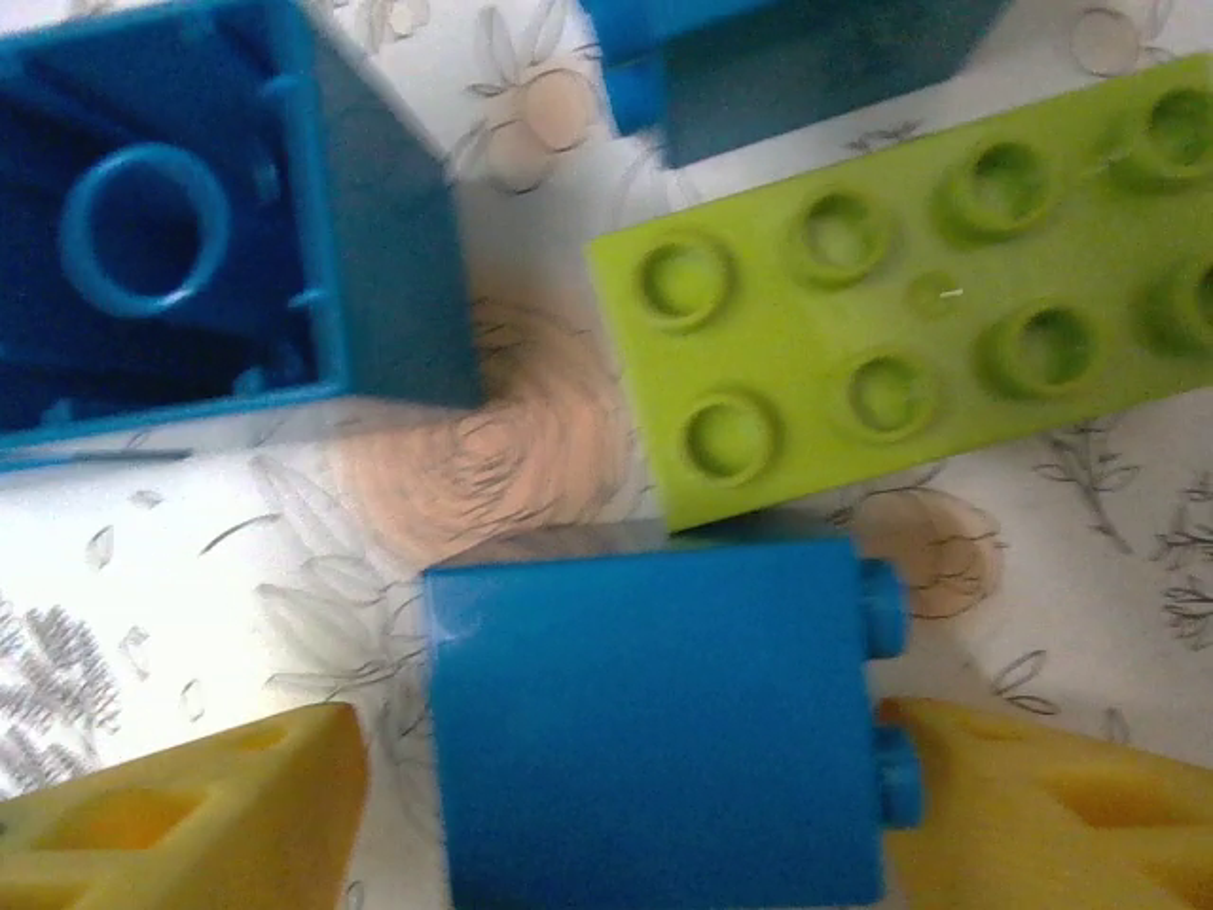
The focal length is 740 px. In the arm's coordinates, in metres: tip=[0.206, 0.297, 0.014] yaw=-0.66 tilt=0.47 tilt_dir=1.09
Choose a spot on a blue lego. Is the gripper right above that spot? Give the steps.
Blue lego: at (658, 740)
Going straight down, the gripper lands at: (621, 736)
Offset right in the image ~ 0.006 m
Offset up in the image ~ 0.010 m
Image right, in the arm's axes = (cos(yaw), sin(yaw)) = (cos(-0.66), sin(-0.66)) = (0.790, -0.613)
Image up, in the arm's axes = (-sin(yaw), cos(yaw)) = (0.613, 0.790)
Move = offset right * image right + offset up * image up = 0.006 * (0.790, -0.613) + 0.010 * (0.613, 0.790) = (0.011, 0.004) m
New position = tip + move = (0.206, 0.297) + (0.011, 0.004) = (0.217, 0.301) m
Distance to move = sqrt(0.011**2 + 0.004**2) = 0.012 m
Lined up (within 0.02 m)? 0.012 < 0.02, so yes
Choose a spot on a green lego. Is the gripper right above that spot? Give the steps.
Green lego: at (995, 279)
Going straight down, the gripper lands at: (621, 736)
Offset right in the image ~ 0.040 m
Offset up in the image ~ 0.053 m
Image right, in the arm's axes = (cos(yaw), sin(yaw)) = (cos(-0.66), sin(-0.66)) = (0.790, -0.613)
Image up, in the arm's axes = (-sin(yaw), cos(yaw)) = (0.613, 0.790)
Move = offset right * image right + offset up * image up = 0.040 * (0.790, -0.613) + 0.053 * (0.613, 0.790) = (0.064, 0.017) m
New position = tip + move = (0.206, 0.297) + (0.064, 0.017) = (0.270, 0.314) m
Distance to move = sqrt(0.064**2 + 0.017**2) = 0.066 m
Lined up (within 0.02 m)? 0.066 >= 0.02, so no
